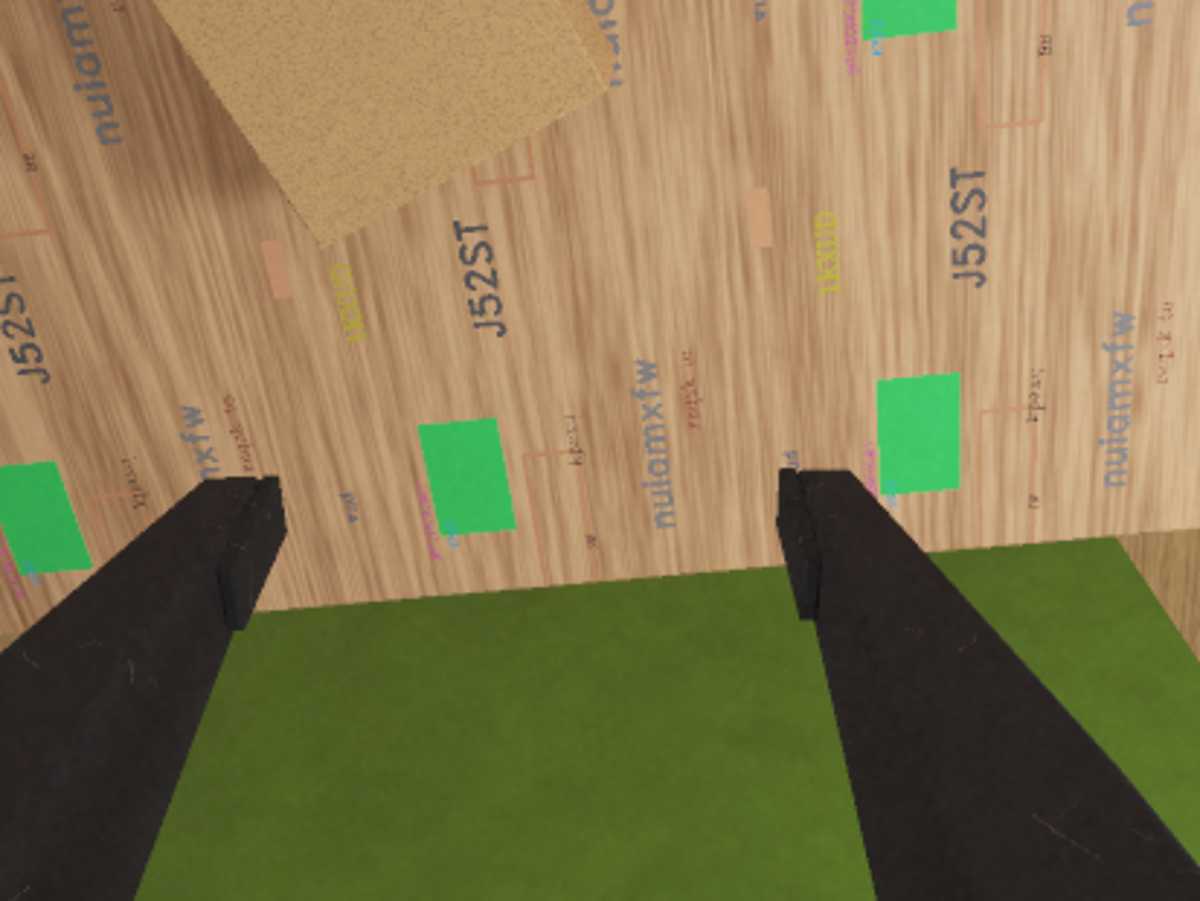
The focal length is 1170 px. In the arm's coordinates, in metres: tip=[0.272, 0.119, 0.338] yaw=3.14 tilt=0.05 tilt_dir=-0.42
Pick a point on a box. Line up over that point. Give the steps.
Box: at (390, 24)
Spot straight below the gripper: (608, 101)
Offset right in the picture: about -0.059 m
Offset up in the picture: about 0.034 m
Picture right, in the arm's axes = (cos(yaw), sin(yaw)) = (cos(3.14), sin(3.14)) = (-1.000, 0.002)
Picture up, in the arm's axes = (-sin(yaw), cos(yaw)) = (-0.002, -1.000)
Move = offset right * picture right + offset up * picture up = -0.059 * (-1.000, 0.002) + 0.034 * (-0.002, -1.000) = (0.059, -0.034) m
Target = tip + move = (0.272, 0.119) + (0.059, -0.034) = (0.331, 0.085) m
Distance to move = sqrt(0.059^2 + (-0.034)^2) = 0.068 m
Lined up before the move (within 0.02 m)? 0.068 >= 0.02, so no
